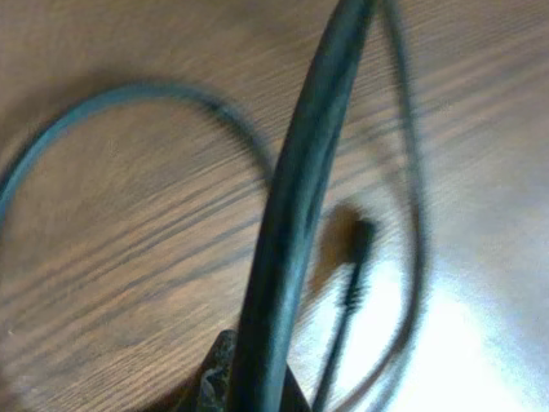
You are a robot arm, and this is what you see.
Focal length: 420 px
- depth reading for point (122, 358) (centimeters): 15.9
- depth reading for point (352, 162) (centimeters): 20.3
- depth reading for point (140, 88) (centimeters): 16.3
